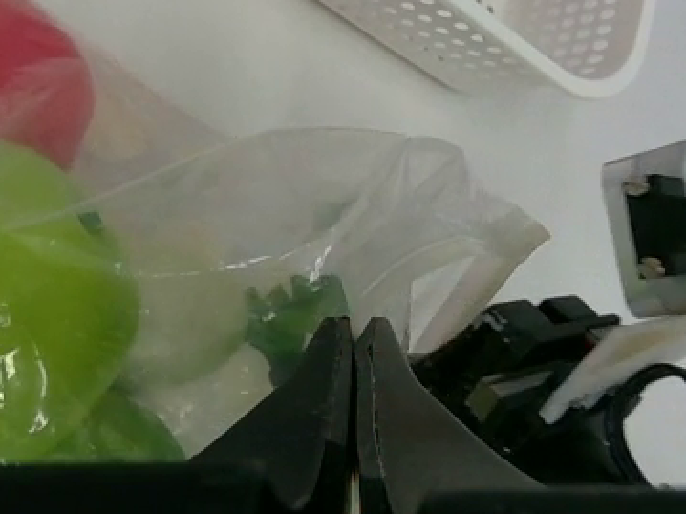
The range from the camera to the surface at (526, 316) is 203mm.
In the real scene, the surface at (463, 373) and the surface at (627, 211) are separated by 61mm, point to point.
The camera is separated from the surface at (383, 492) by 70mm.
